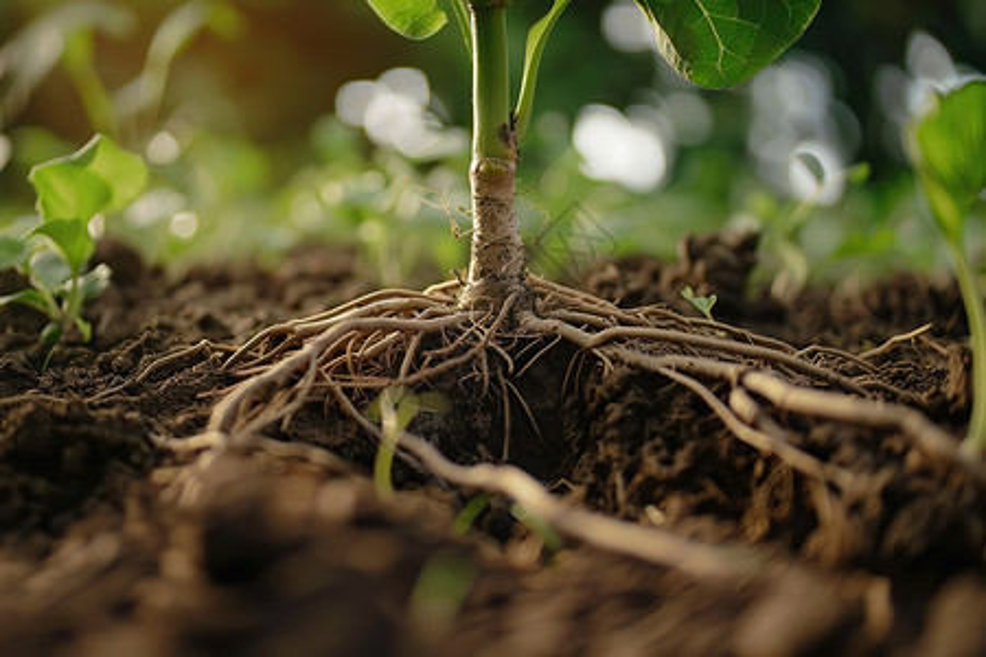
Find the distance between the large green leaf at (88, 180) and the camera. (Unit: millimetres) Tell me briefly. Somewhere near 479 millimetres.
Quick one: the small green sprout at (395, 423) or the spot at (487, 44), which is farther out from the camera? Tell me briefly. The spot at (487, 44) is more distant.
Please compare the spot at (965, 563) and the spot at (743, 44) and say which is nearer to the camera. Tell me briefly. The spot at (965, 563), I think.
